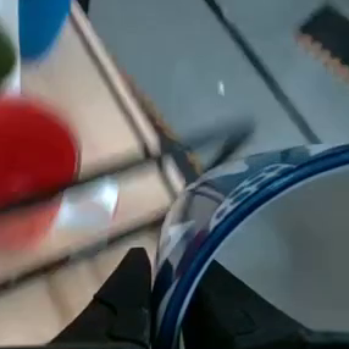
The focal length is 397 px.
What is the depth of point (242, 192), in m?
0.083
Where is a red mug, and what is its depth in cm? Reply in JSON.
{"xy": [9, 154], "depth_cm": 26.9}
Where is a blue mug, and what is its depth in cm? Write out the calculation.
Position in the image: (46, 7)
Edge pixels: (18, 18), (65, 18)
Size in the image = 65 - 18 = 47 px
Actual size ≈ 4.3 cm
Distance = focal length × actual size / size in the image = 397 × 4.3 / 47 = 36.3 cm
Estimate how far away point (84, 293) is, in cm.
36.3
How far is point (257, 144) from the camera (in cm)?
170.9
